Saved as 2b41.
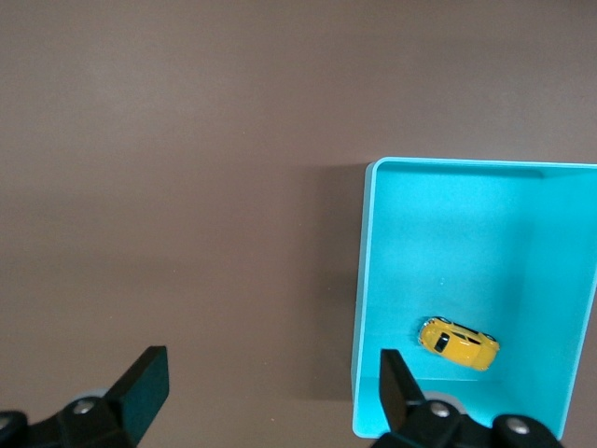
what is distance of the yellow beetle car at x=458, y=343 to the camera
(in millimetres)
455 mm.
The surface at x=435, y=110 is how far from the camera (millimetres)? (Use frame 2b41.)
432 mm.
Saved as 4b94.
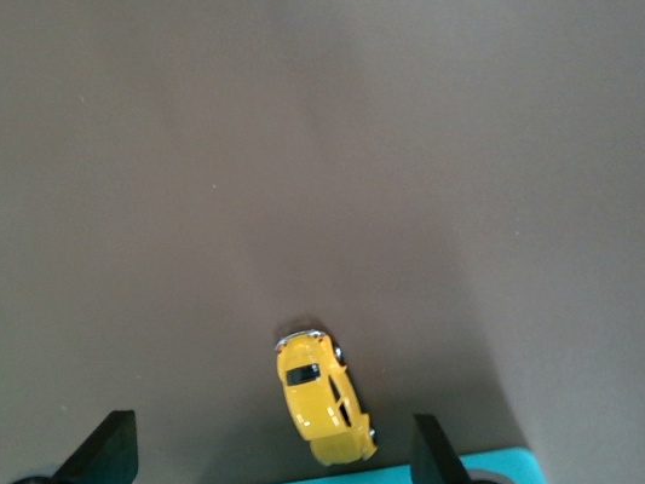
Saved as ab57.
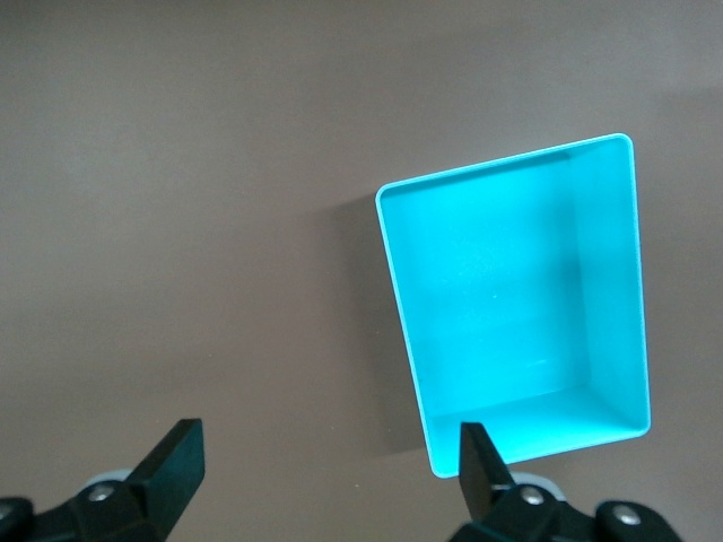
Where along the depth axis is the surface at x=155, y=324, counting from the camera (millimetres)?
524 mm.
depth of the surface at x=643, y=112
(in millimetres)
487 mm.
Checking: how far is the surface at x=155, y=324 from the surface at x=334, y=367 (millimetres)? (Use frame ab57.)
223 mm.
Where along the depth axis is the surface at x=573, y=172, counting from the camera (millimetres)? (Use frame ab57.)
494 mm.
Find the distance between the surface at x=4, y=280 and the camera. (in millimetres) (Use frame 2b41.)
487 mm.
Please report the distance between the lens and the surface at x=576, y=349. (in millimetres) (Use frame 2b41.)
386 mm.
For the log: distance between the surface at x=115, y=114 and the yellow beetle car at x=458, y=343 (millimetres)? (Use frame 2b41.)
514 mm.
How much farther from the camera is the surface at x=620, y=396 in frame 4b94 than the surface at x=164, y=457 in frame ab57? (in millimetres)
186 mm.
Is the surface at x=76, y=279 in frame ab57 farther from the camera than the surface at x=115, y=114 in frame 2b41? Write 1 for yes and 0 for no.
1
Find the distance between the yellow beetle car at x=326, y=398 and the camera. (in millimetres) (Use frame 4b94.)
315 mm.
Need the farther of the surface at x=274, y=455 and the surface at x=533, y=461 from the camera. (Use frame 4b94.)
The surface at x=274, y=455.
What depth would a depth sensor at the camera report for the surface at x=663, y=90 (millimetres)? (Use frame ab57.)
482 mm.
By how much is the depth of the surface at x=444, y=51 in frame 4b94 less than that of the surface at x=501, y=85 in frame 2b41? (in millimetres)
145 mm.
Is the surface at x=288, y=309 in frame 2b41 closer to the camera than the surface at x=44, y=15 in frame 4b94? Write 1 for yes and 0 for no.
0
